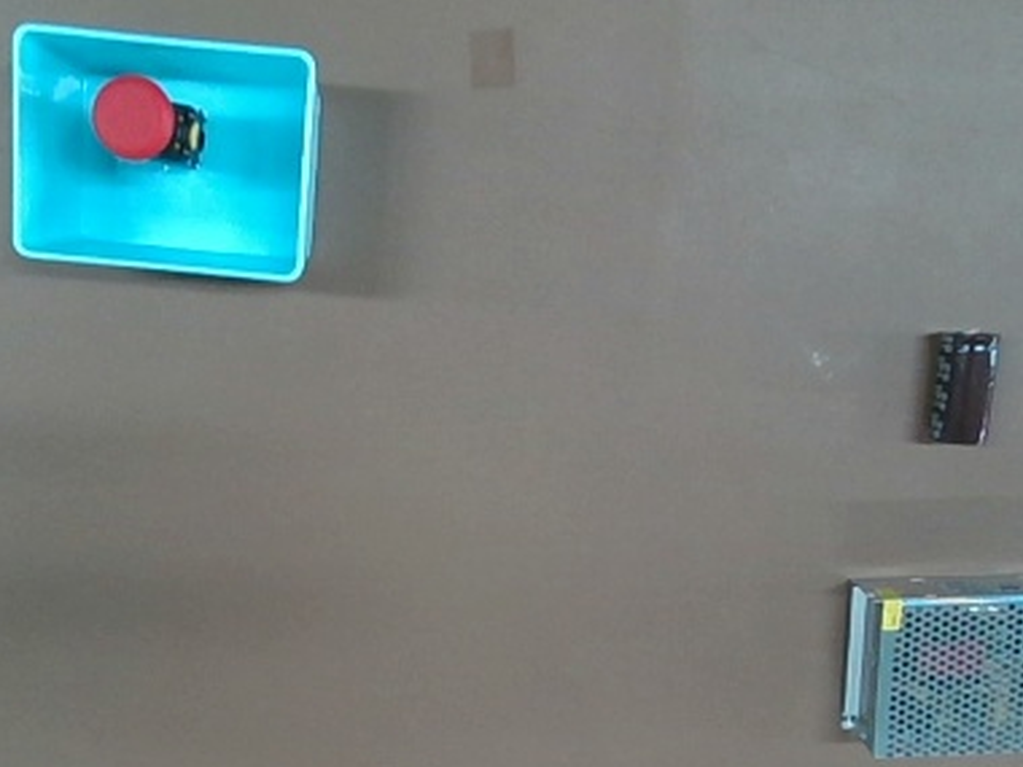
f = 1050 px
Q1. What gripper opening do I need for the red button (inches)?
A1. 1.6

